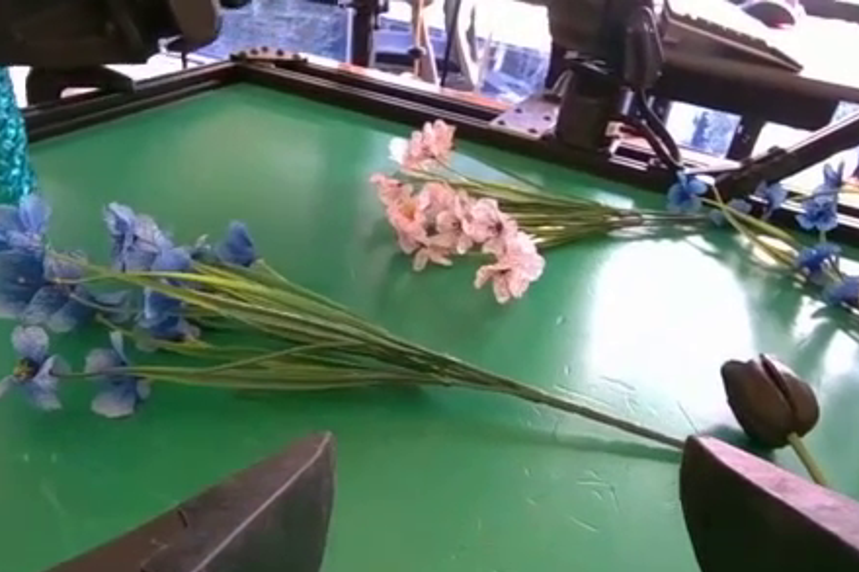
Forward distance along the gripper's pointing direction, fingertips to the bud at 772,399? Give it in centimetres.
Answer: 16.7
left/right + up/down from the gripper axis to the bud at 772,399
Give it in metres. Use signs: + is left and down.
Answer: -0.142, 0.061
